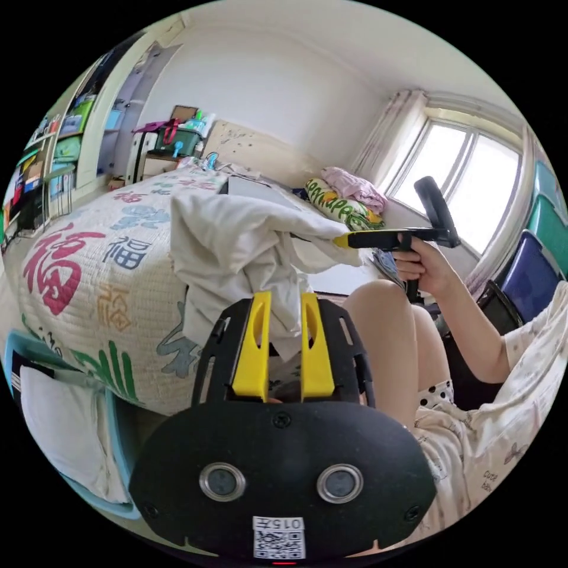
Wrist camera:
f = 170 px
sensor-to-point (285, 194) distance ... 2.38 m
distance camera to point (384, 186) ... 2.70 m
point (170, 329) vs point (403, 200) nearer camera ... point (170, 329)
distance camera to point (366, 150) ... 2.69 m
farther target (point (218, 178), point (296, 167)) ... point (296, 167)
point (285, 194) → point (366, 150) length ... 2.44 m
